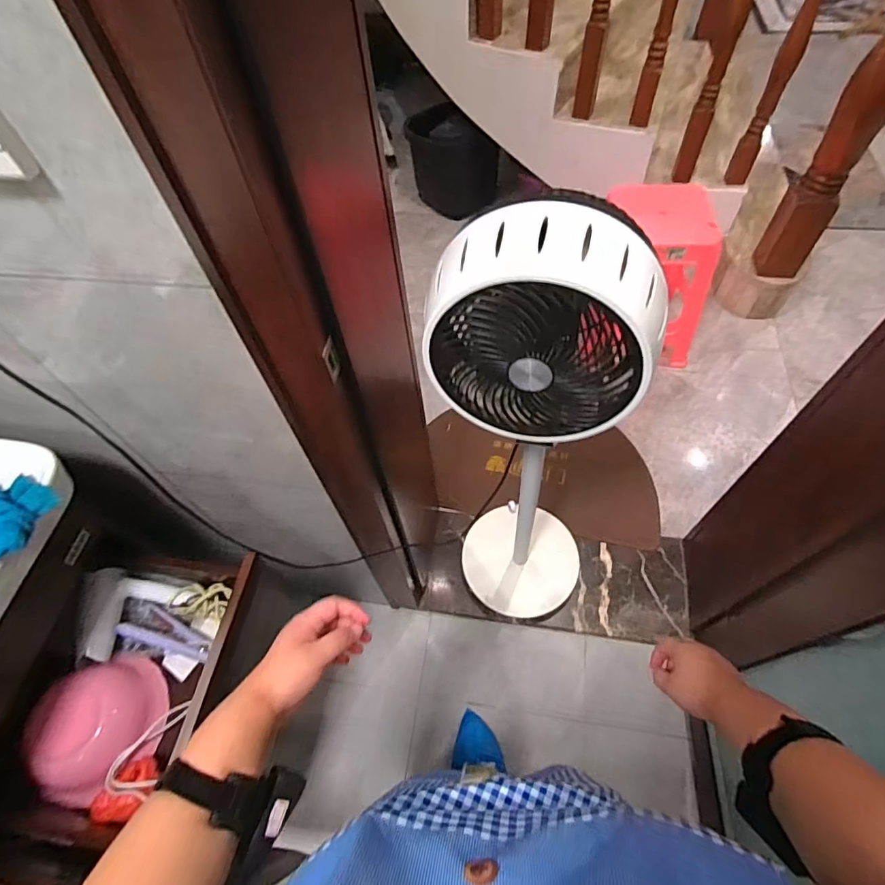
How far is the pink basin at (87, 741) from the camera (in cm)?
79.0
